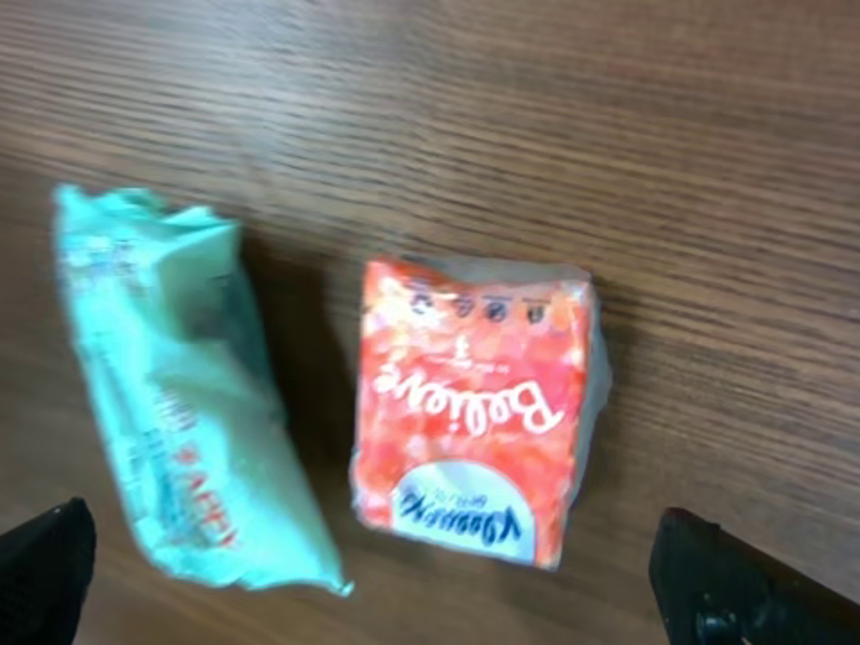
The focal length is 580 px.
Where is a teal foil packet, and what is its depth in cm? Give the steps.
Position in the image: (228, 529)
Edge pixels: (127, 191), (249, 588)
Span in the image = √((249 − 127)² + (588 − 191)²) = 415 px
Physical span ≈ 11.0 cm
Distance = focal length × physical span ÷ span in the image = 580 × 11.0 ÷ 415 = 15.4 cm
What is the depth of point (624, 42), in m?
0.139
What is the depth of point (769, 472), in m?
0.147
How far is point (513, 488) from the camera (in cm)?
13.8
